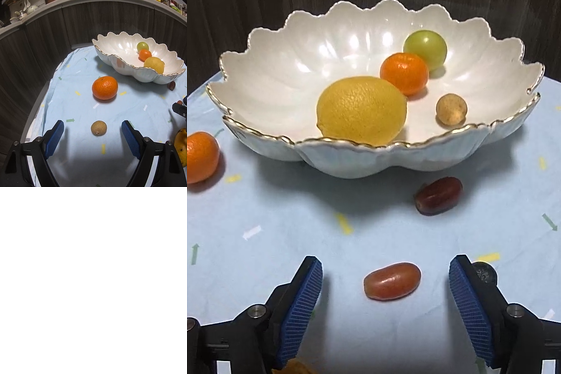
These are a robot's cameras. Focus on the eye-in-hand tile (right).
> In three-dimensional space, how far apart are the oblong red grape tomato at 392,281 and the small mandarin at 404,73? (in centimeters) Number only.
17.1
> In three-dimensional space, how far apart are the lemon at 361,110 and the green round fruit at 425,49? (in centimeters) Number only.
13.8
> In three-dimensional space, how far apart are the spot at pixel 429,113 and the spot at pixel 491,149? (in centimeters) Number only.
6.3
> In three-dimensional space, how far apart are the spot at pixel 218,326 and the spot at pixel 419,64? (in centimeters) Number only.
23.2
> In three-dimensional space, how far apart are the spot at pixel 380,114 and the spot at pixel 422,137? (in centimeters) Number only.
5.5
